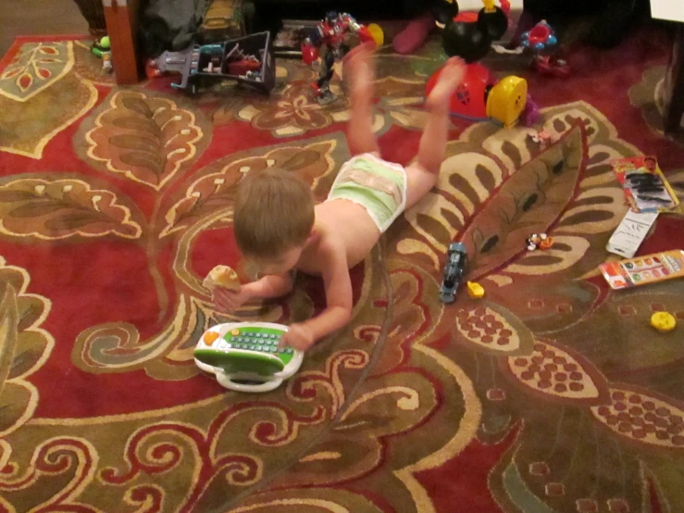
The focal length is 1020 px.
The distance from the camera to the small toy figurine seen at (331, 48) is 2.901 metres.
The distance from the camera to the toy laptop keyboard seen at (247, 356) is 2.023 metres.
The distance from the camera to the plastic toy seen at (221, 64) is 2.825 metres.
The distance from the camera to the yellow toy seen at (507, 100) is 2.574 metres.
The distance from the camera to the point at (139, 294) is 2.248 metres.
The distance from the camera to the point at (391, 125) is 2.678 metres.
